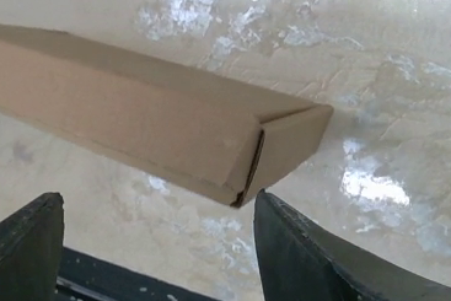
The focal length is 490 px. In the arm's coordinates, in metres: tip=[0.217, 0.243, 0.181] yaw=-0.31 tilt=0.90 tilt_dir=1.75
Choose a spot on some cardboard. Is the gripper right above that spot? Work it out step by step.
Cardboard: at (218, 136)
Spot straight below the gripper: (195, 188)
Error right in the picture ≈ 0.008 m
Error up in the picture ≈ 0.020 m
Picture right, in the arm's axes = (cos(yaw), sin(yaw)) = (cos(-0.31), sin(-0.31)) = (0.952, -0.305)
Picture up, in the arm's axes = (-sin(yaw), cos(yaw)) = (0.305, 0.952)
Move = error right · picture right + error up · picture up = 0.008 · (0.952, -0.305) + 0.020 · (0.305, 0.952) = (0.014, 0.017) m
Target = tip + move = (0.217, 0.243) + (0.014, 0.017) = (0.231, 0.260) m
Length of the move = √(0.014² + 0.017²) = 0.022 m
Lined up (within 0.02 m)? 0.022 ≥ 0.02, so no
